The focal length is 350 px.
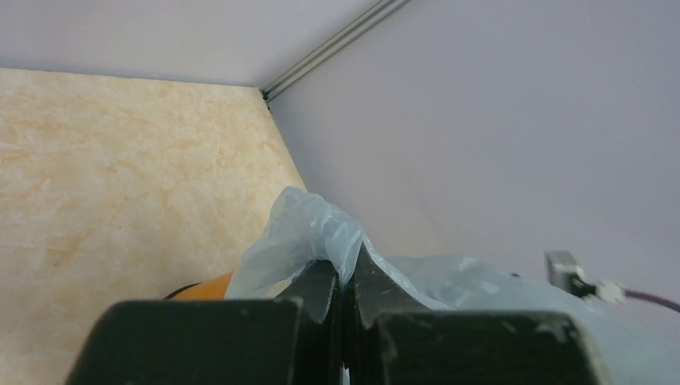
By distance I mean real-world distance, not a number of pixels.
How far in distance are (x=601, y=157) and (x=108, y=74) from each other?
906mm

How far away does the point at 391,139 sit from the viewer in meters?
0.85

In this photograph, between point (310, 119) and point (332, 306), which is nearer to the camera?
point (332, 306)

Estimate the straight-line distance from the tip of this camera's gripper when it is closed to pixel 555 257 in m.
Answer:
0.31

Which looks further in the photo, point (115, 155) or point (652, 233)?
point (652, 233)

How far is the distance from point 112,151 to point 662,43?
0.93 metres

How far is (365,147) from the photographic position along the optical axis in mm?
882

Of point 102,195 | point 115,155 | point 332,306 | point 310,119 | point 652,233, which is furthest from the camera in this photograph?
point 310,119

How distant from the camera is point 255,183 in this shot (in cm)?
74.8

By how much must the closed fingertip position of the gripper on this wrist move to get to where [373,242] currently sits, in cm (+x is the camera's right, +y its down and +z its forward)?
(7.4, 11.5, 78.3)

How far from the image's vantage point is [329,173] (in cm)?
93.9

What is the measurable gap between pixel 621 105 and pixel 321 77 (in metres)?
0.64

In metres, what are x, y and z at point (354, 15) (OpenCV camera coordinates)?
(0.019, -0.404, 0.788)

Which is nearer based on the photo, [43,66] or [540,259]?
[43,66]

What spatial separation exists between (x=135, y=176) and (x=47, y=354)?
0.26 metres

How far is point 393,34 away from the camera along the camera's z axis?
791mm

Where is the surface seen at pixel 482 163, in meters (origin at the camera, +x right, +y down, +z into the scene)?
(0.305, -0.066, 0.773)

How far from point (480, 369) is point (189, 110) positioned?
74.0 cm

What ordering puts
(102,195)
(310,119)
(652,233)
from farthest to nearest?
(310,119)
(652,233)
(102,195)

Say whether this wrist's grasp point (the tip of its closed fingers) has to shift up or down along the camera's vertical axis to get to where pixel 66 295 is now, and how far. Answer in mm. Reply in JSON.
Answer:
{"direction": "down", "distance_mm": 102}

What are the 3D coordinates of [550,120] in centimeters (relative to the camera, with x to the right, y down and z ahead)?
(41.5, -14.6, 69.7)

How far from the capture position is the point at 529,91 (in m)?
0.70

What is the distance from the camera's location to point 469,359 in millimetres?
32

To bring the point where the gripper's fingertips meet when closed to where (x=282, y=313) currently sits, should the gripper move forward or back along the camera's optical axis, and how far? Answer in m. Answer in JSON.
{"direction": "back", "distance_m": 0.114}

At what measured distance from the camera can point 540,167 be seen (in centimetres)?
72.4

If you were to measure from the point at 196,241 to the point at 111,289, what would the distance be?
0.487 feet

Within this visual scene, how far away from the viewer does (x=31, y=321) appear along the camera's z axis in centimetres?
37.2
